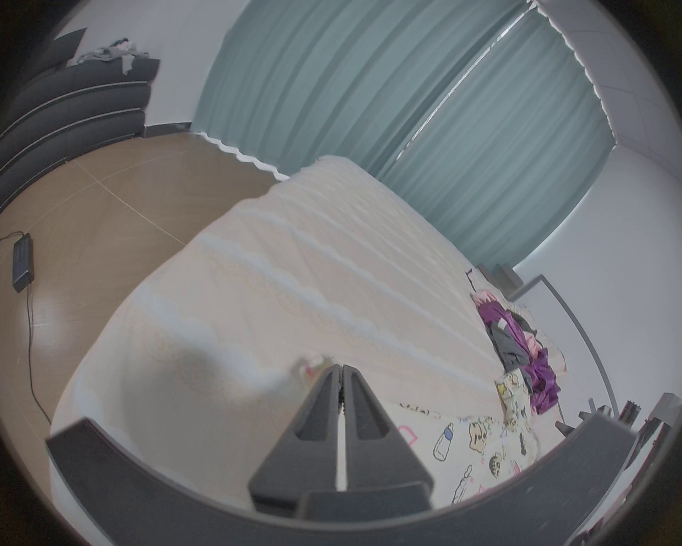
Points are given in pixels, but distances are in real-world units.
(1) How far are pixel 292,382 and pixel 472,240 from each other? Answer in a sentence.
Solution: distance from pixel 292,382 to pixel 472,240 is roughly 185.5 cm
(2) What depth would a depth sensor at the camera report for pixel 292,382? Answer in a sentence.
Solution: The distance from the camera to pixel 292,382 comes out to 9.9 cm.
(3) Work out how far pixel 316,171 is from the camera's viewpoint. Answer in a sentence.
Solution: Looking through the camera, pixel 316,171 is about 44.9 cm away.
